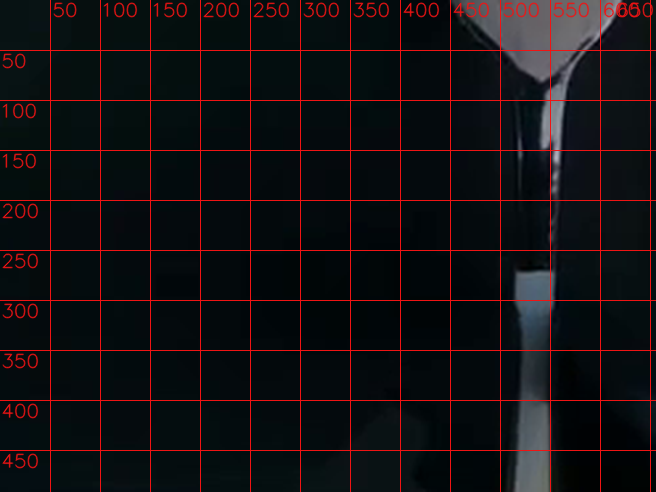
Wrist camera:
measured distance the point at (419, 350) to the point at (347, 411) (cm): 1.3
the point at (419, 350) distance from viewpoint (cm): 12.1
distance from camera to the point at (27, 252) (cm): 11.3
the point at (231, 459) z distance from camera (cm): 12.1
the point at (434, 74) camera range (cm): 11.4
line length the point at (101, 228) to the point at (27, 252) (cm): 0.9
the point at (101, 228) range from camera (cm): 11.4
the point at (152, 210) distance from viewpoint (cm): 11.4
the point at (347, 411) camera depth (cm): 12.2
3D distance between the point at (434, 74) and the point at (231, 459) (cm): 5.9
